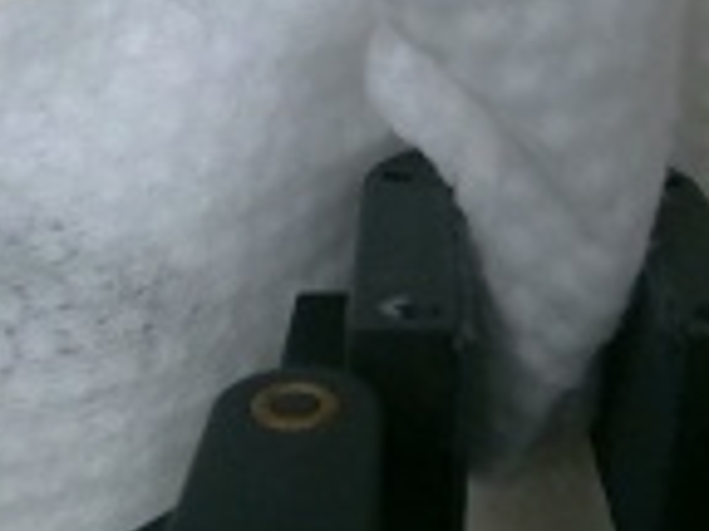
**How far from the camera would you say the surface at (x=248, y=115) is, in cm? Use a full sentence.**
The distance between the lens and the surface at (x=248, y=115) is 9.3 cm.

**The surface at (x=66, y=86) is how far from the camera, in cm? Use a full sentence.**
The surface at (x=66, y=86) has a depth from the camera of 9.5 cm.

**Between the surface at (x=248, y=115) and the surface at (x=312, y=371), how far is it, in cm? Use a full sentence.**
In the real scene, the surface at (x=312, y=371) and the surface at (x=248, y=115) are separated by 2.9 cm, point to point.

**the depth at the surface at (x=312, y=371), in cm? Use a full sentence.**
The camera sees the surface at (x=312, y=371) at a depth of 7.4 cm.

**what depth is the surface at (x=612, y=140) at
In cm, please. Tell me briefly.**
The surface at (x=612, y=140) is at a depth of 8.0 cm.

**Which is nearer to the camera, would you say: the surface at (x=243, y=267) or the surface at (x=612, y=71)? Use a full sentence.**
Comparing how far the surface at (x=243, y=267) and the surface at (x=612, y=71) are from the camera, the nearer is the surface at (x=612, y=71).

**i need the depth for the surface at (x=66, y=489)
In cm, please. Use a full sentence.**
The camera sees the surface at (x=66, y=489) at a depth of 10.5 cm.

